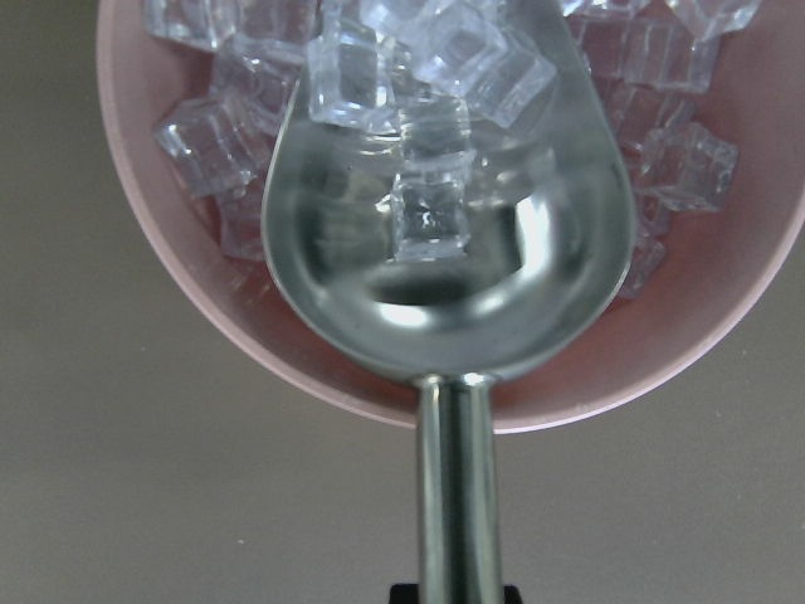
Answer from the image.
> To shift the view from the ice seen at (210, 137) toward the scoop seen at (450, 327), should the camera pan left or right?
right
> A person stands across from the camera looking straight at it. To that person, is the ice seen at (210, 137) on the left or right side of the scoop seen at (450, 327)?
right
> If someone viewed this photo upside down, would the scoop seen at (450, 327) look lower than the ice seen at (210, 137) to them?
no
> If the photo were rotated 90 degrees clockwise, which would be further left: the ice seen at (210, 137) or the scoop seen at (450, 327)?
the scoop
